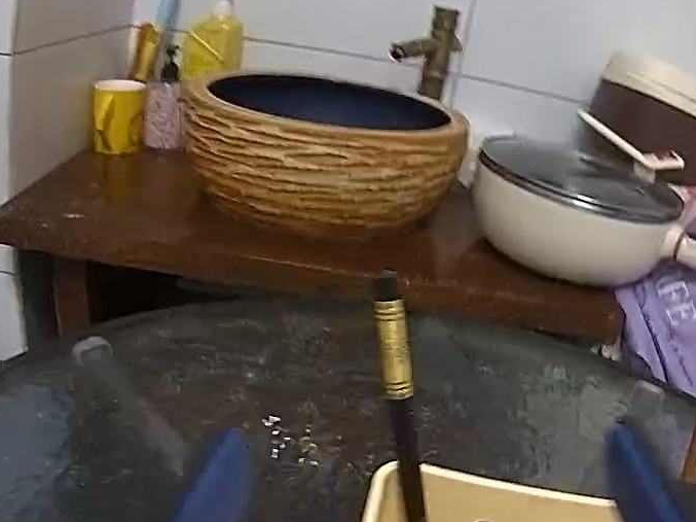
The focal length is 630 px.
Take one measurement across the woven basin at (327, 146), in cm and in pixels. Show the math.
Physical size ≈ 34.8 cm
Edges: (183, 142), (456, 173)
Size in pixels = √((456 - 183)² + (173 - 142)²) = 275 px
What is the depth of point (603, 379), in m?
0.603
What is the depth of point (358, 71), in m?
1.065
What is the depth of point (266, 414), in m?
0.458
